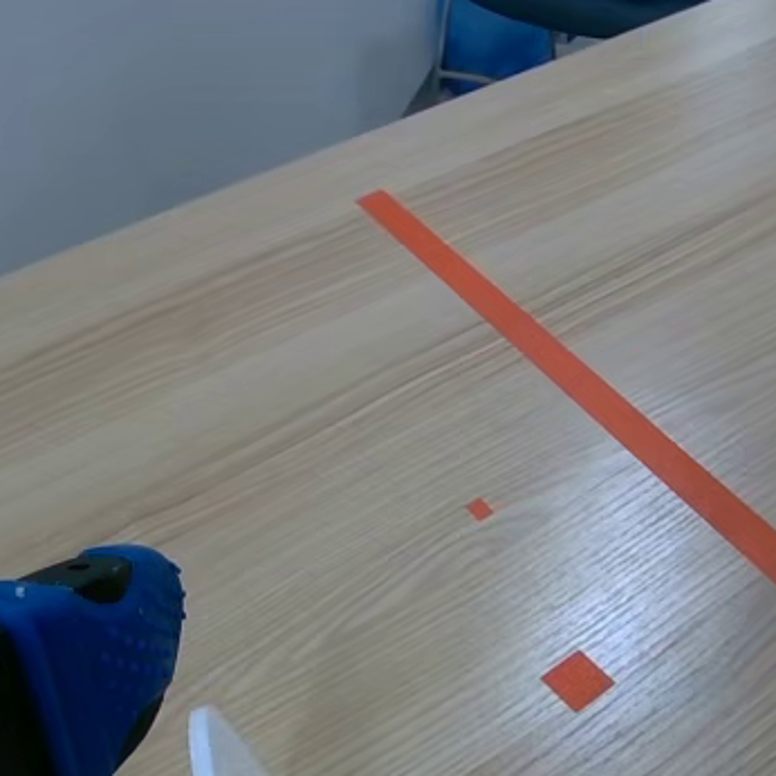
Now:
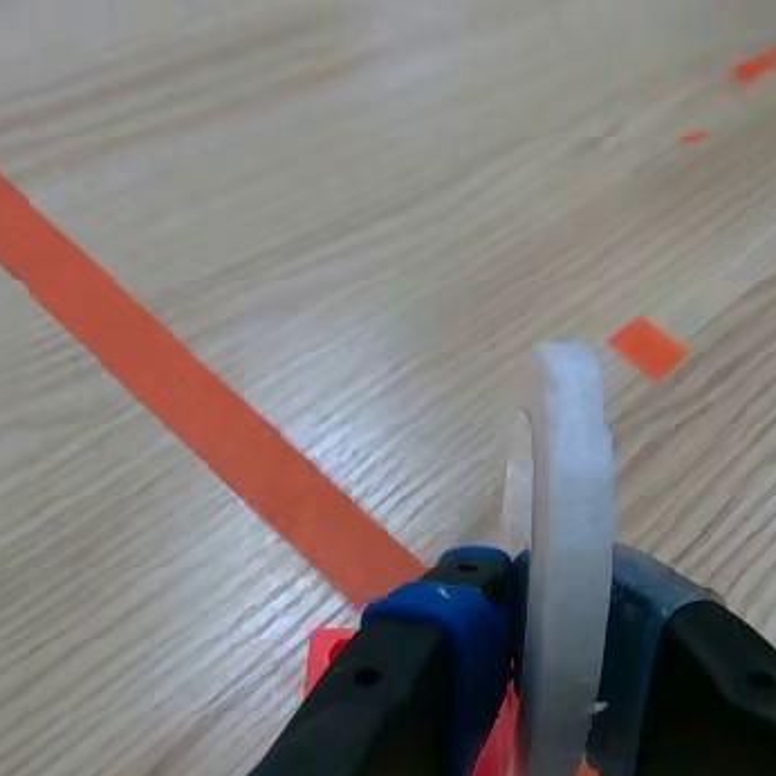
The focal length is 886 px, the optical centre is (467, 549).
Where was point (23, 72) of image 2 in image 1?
[554, 272]
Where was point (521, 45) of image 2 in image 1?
out of view
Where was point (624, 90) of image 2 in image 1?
out of view
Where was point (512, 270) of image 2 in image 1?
out of view
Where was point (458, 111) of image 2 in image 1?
out of view
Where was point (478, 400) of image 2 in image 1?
out of view
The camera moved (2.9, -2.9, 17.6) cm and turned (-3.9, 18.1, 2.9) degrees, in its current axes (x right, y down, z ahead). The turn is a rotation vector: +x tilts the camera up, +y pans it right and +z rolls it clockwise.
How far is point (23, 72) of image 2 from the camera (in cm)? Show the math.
Same point in image 1: (554, 272)
Lens distortion: small
Corrected for the turn = (554, 272) rotated by (3.9, -18.1, -2.9) degrees = (253, 200)
Parallax in x = 253 - 23 = 230 px
Pixels from centre = 253 - 467 = -214 px
Depth = (focal length * move right - pixels from centre * move ahead) / parallax = (886 * 2.9 - (-214) * 17.6) / 230 = (2569.4 - (-3766.4)) / 230 = 6335.8 / 230 = 27.5 cm
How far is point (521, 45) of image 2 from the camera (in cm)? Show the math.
Same point in image 1: out of view, so can't triangulate
Depth: about 33.6 cm
